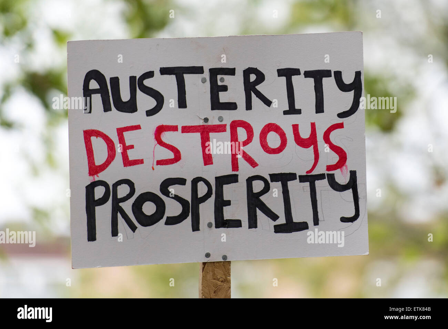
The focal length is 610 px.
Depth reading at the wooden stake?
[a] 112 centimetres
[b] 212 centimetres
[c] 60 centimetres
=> a
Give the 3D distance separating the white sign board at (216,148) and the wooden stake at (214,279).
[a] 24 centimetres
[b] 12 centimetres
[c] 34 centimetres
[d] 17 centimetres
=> a
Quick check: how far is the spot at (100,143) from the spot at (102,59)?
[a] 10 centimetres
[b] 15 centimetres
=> b
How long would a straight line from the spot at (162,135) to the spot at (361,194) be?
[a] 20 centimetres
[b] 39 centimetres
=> b
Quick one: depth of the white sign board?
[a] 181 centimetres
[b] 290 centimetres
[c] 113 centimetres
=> c
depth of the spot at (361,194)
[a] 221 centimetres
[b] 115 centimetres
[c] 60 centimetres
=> b
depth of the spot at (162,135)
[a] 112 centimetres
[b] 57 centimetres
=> a
